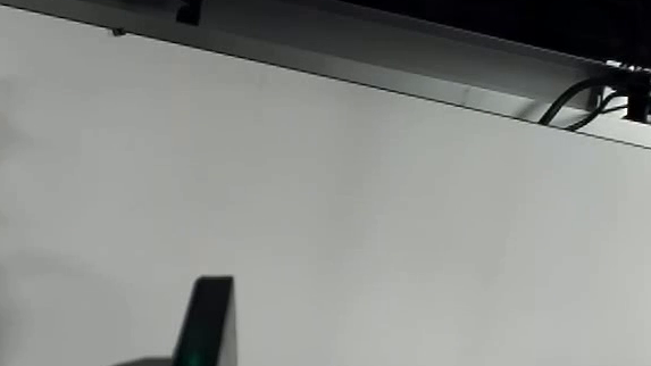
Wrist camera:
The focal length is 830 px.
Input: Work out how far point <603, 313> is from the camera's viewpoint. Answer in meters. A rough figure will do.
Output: That's 0.74 meters.
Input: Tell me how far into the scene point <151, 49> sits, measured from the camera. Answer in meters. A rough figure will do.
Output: Depth: 0.68 meters.
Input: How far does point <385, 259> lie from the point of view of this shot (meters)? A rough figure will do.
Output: 0.71 meters.
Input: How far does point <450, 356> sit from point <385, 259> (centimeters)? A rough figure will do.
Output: It comes to 10 centimeters.
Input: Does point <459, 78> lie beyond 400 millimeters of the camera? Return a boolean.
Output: True
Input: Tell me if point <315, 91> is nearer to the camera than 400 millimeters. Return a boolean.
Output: False
